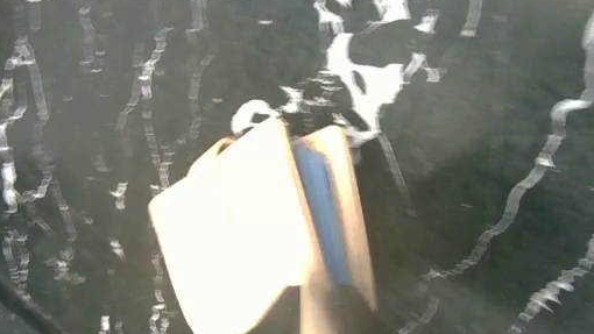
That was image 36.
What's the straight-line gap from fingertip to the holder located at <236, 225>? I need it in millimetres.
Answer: 42
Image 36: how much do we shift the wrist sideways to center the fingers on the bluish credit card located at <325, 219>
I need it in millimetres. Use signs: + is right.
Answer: 8
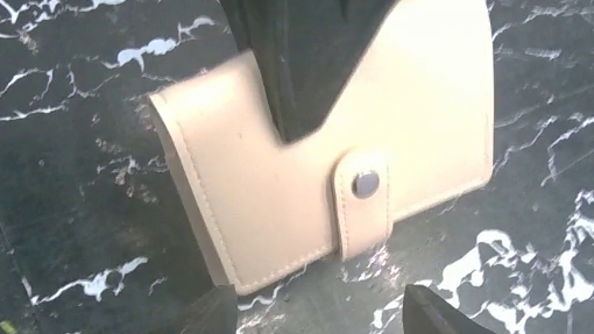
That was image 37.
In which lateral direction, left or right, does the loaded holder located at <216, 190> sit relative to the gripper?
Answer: left
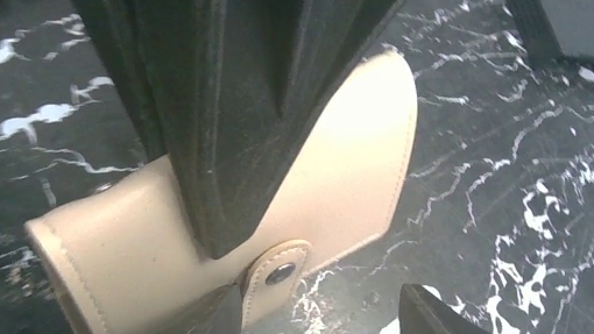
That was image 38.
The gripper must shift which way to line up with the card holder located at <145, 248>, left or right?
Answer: left
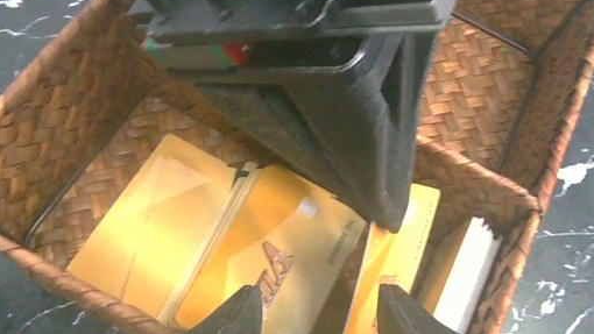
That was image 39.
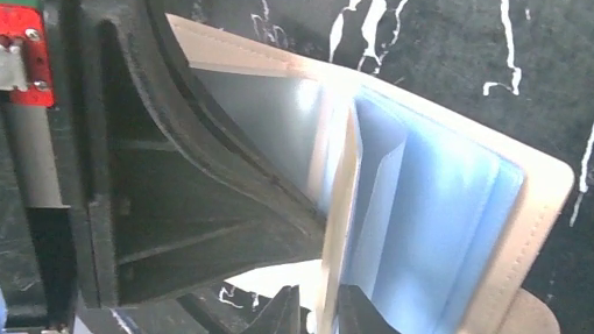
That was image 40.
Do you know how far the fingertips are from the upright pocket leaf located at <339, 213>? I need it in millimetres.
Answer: 37
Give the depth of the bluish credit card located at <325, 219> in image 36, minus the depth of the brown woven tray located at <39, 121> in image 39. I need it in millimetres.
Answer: -35
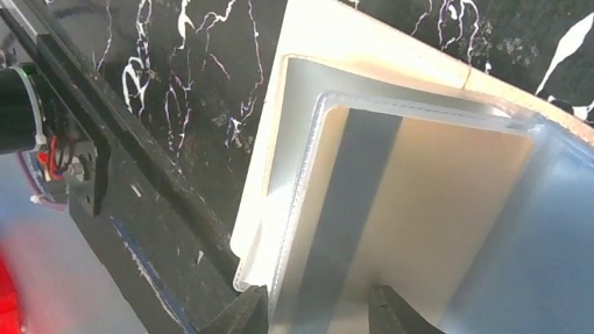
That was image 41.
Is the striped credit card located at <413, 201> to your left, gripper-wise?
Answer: no
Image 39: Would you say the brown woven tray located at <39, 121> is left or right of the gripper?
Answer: left
